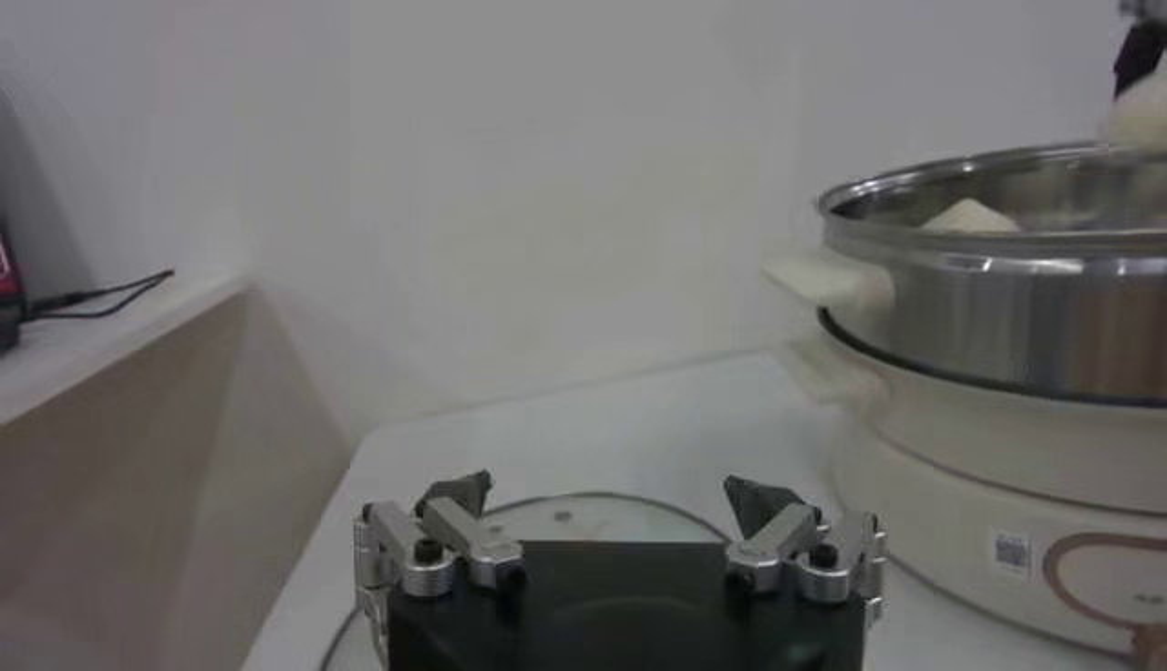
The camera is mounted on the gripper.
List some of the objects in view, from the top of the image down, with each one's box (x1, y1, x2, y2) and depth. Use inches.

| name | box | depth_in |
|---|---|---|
| white electric steamer pot | [766, 146, 1167, 653] | 10.9 |
| black cable | [24, 270, 175, 321] | 23.7 |
| round glass lid | [321, 492, 728, 671] | 18.7 |

